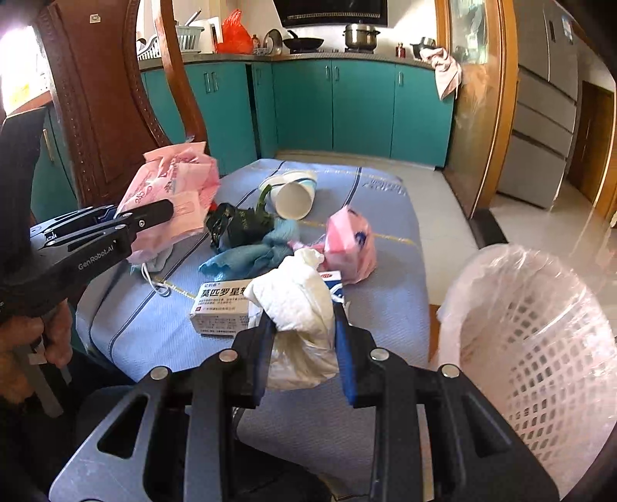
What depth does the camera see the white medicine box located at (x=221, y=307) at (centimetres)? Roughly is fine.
The white medicine box located at (x=221, y=307) sits about 18 centimeters away.

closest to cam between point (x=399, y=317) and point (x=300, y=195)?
Point (x=399, y=317) is nearer the lens.

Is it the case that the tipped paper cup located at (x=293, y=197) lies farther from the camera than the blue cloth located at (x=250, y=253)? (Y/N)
Y

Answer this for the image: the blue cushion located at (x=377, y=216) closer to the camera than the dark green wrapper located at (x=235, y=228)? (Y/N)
N

